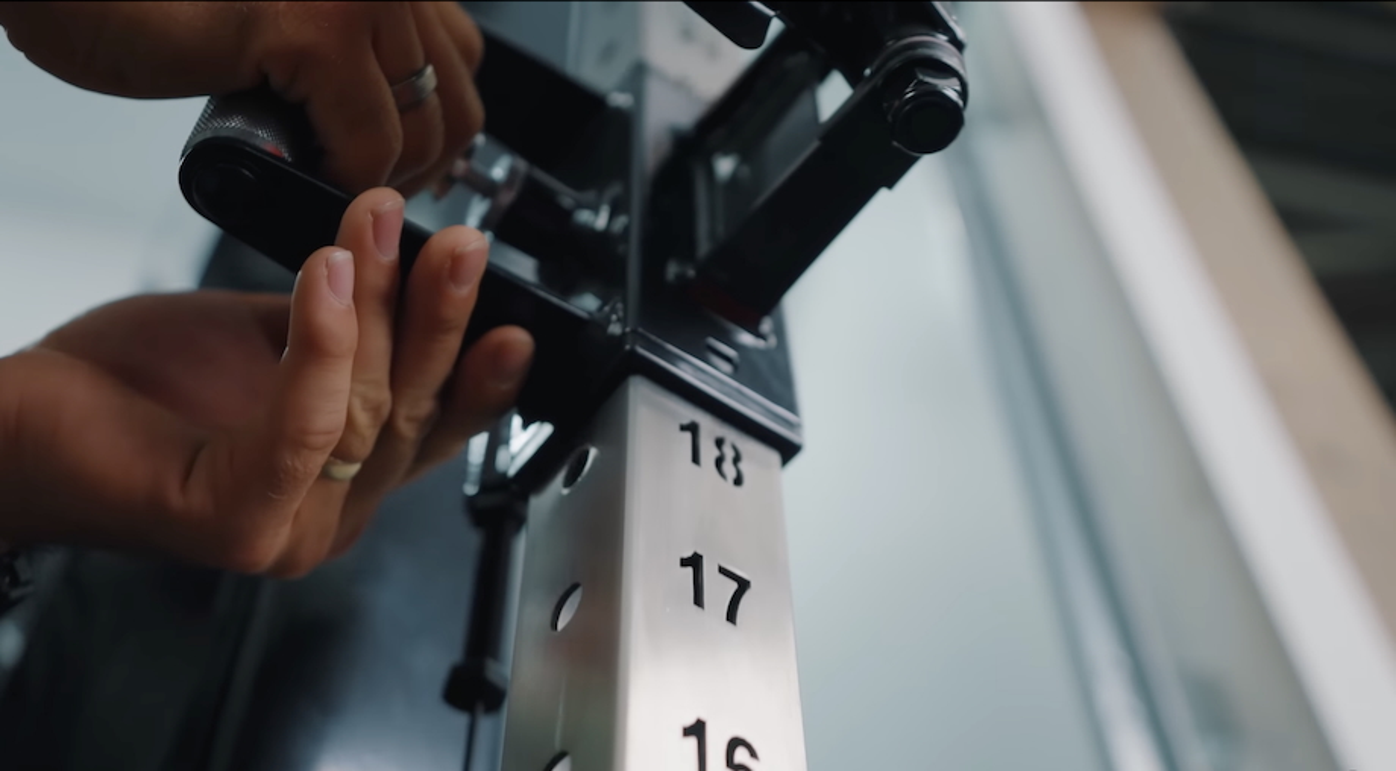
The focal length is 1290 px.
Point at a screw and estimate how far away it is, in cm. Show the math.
Pixel: (924, 108)
Endpoints: (918, 62), (929, 154)
Apparent size = √((929 - 918)² + (154 - 62)²) = 93 px
True size ≈ 2.9 cm
Distance from the camera = focal length × true size / apparent size = 1290 × 2.9 / 93 = 40.2 cm
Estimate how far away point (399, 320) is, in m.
0.426
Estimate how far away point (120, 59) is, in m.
0.380
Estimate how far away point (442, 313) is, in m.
0.419
